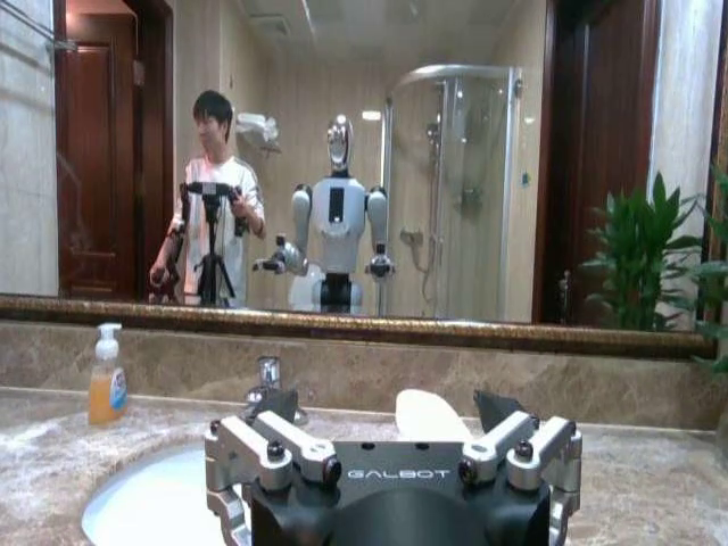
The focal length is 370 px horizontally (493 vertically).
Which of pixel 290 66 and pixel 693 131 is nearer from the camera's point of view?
pixel 693 131

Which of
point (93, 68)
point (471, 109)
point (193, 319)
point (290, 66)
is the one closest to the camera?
point (193, 319)

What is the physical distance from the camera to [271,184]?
3.252m

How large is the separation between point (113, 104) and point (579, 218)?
2.649m

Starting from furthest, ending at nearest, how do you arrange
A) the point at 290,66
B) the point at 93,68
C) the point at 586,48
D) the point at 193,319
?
the point at 290,66
the point at 93,68
the point at 586,48
the point at 193,319

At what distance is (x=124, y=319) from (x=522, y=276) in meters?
2.027

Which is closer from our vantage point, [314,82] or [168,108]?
[168,108]

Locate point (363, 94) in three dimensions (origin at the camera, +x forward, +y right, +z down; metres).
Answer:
(3.226, -0.038, -1.189)

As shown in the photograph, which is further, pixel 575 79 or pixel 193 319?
pixel 575 79

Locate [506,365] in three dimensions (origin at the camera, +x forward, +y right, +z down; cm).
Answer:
(87.8, 33.2, 16.1)

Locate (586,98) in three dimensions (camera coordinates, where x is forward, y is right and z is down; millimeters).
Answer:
(1784, 1063, -647)

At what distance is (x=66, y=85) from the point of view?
5.056 ft

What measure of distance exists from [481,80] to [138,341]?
245.1 centimetres

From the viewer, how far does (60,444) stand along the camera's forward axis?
69.3 centimetres

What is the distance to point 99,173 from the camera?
2.202 meters

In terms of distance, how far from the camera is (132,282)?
7.358 feet

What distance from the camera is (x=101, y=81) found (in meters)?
2.174

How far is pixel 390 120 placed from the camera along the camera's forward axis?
2962mm

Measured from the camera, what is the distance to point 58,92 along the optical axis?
59.67 inches

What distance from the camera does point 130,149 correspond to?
7.220 feet

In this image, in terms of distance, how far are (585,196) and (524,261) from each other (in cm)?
49.7

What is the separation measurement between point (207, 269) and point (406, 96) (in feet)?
5.765

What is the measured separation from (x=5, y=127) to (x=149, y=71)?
3.149ft
